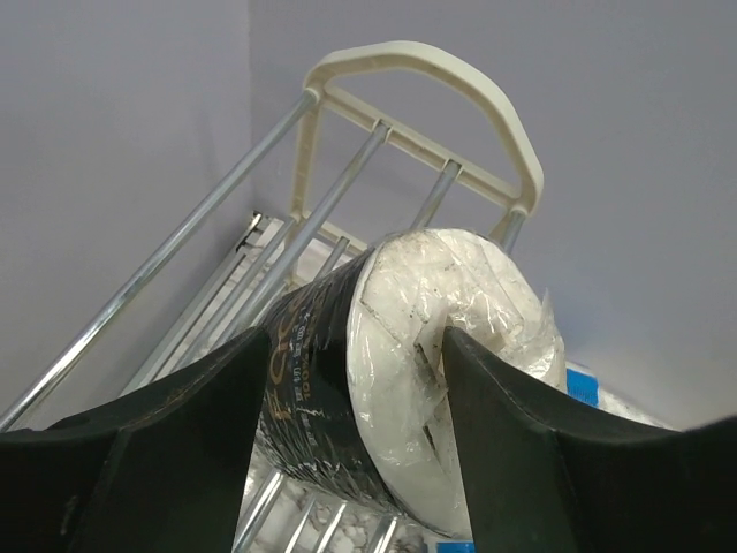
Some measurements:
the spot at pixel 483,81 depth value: 0.265 m.
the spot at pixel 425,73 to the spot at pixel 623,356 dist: 0.510 m.
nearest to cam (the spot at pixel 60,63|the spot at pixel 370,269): The spot at pixel 370,269.
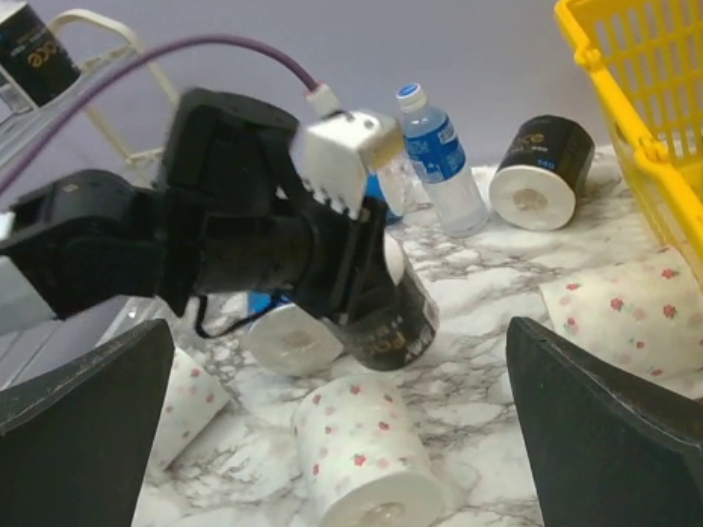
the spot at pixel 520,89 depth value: 0.775 m.
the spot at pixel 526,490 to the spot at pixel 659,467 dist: 0.478 m.
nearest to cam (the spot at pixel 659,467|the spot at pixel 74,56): The spot at pixel 659,467.
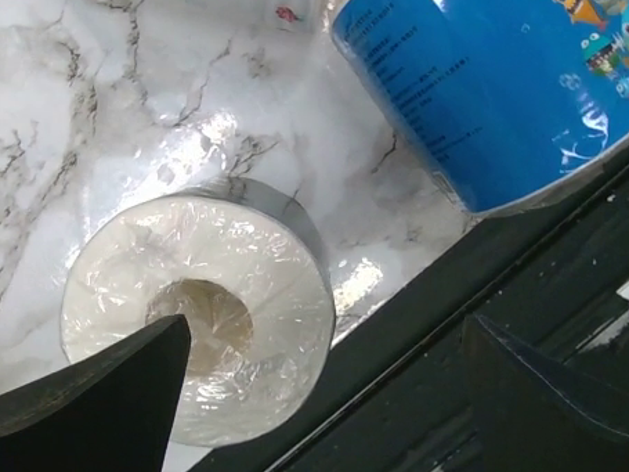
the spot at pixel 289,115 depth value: 0.290 m.
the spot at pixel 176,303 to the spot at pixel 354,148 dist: 0.137 m.
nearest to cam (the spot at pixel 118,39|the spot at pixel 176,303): The spot at pixel 176,303.
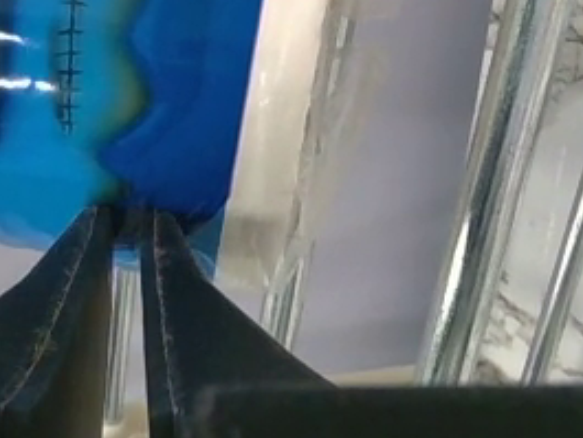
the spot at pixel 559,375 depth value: 0.407 m.
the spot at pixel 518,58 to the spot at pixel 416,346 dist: 0.384 m.
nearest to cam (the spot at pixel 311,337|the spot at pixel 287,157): The spot at pixel 287,157.
